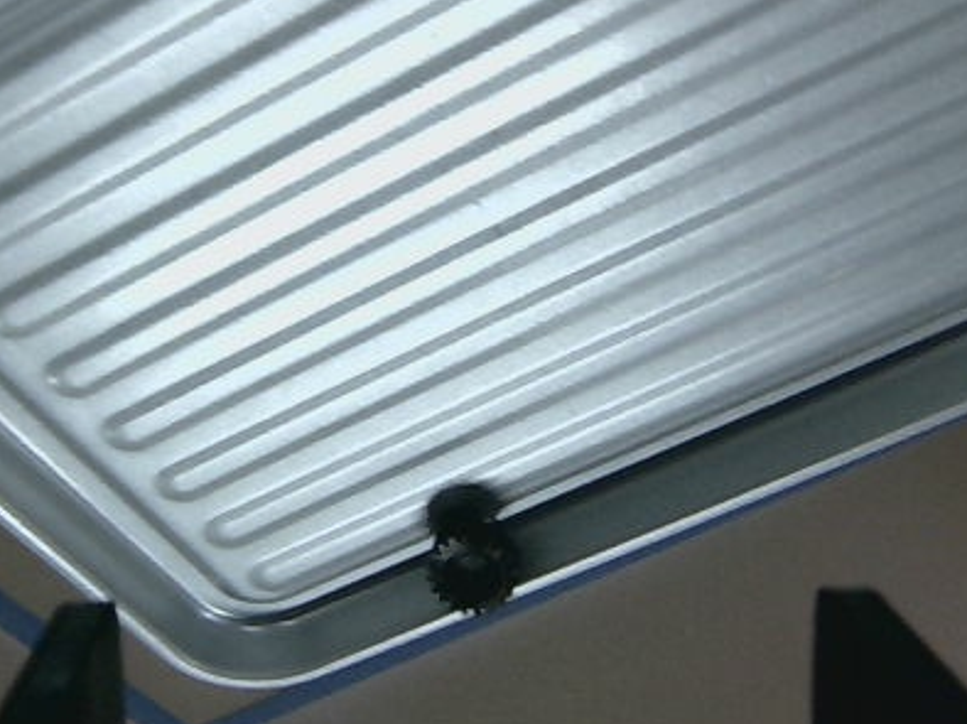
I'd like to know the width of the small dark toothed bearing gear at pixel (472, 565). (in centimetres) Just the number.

1.9

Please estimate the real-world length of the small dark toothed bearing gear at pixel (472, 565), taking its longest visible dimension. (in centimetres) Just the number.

2.9

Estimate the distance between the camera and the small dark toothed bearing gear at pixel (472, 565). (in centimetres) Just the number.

26.7

